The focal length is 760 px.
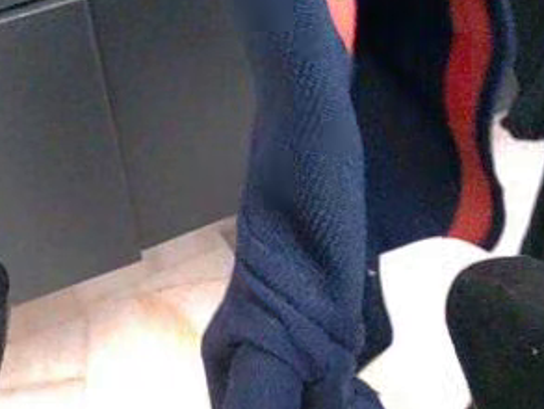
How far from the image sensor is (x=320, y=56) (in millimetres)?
111

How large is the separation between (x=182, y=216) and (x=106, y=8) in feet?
0.860

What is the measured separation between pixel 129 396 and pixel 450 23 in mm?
839

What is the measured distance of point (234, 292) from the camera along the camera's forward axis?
0.386 ft

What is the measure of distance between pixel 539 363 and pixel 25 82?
1.812 ft

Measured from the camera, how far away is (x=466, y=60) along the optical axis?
16.3cm

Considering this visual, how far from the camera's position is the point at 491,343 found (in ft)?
0.307

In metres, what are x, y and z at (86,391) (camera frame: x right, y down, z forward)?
(-0.235, 0.236, 0.928)

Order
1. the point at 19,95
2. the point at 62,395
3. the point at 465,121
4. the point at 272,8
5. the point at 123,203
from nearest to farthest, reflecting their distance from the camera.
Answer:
the point at 272,8 → the point at 465,121 → the point at 19,95 → the point at 123,203 → the point at 62,395

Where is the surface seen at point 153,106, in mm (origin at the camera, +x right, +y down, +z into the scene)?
(-104, -84, 656)

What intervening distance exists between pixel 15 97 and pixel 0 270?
1.709 feet

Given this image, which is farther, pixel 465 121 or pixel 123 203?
pixel 123 203

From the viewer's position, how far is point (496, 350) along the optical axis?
9.2cm

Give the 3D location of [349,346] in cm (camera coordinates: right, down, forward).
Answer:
(1.1, 2.1, 11.4)

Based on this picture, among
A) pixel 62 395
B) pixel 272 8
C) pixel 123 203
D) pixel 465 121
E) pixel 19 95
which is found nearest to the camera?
pixel 272 8

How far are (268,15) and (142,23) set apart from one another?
50.7 cm

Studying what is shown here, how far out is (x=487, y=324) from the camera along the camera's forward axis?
9.5 centimetres

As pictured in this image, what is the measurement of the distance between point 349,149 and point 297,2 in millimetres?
22

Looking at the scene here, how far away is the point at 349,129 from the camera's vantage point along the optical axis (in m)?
0.113

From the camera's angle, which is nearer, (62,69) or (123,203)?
(62,69)

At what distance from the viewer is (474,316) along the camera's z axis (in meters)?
0.098

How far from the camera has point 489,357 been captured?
9.4 cm
